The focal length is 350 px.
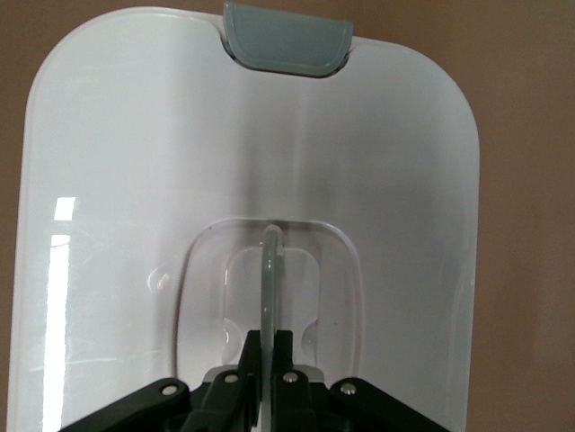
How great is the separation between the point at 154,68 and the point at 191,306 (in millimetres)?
125

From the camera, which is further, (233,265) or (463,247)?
(463,247)

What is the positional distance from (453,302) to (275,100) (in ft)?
0.524

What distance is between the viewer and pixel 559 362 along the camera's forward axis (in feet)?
1.283

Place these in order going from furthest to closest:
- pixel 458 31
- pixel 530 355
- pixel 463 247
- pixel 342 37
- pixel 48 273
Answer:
pixel 530 355 → pixel 458 31 → pixel 463 247 → pixel 342 37 → pixel 48 273

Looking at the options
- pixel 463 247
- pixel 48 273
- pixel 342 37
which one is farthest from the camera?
pixel 463 247

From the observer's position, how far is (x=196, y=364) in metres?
0.185

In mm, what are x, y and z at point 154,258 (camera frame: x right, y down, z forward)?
(-71, 20, 181)

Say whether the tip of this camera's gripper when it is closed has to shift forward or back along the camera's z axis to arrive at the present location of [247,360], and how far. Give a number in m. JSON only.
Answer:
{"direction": "back", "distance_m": 0.032}

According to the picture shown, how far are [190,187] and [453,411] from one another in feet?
0.691

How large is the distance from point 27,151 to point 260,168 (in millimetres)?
110

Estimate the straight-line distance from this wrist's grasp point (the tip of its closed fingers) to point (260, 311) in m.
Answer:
0.028

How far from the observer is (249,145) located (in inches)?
7.46

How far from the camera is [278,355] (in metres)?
0.136

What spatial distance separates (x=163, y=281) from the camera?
18.2cm

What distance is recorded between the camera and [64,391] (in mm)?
163

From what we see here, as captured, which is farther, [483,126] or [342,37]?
[483,126]

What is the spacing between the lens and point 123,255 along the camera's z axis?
0.176 metres

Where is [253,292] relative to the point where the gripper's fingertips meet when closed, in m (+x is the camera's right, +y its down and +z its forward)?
(-0.009, -0.023, 0.024)

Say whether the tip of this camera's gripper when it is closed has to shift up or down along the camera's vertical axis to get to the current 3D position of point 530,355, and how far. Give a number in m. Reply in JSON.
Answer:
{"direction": "down", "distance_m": 0.088}

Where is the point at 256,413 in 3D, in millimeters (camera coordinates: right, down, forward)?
(-13, 73, 131)

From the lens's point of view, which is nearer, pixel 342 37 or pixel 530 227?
pixel 342 37

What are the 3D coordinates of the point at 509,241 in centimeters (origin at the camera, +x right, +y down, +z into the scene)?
(23.7, 2.3, 37.3)

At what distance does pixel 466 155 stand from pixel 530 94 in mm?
238

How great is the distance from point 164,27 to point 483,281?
37.0cm

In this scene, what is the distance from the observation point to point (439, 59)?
1.149 feet

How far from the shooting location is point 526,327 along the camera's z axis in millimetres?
382
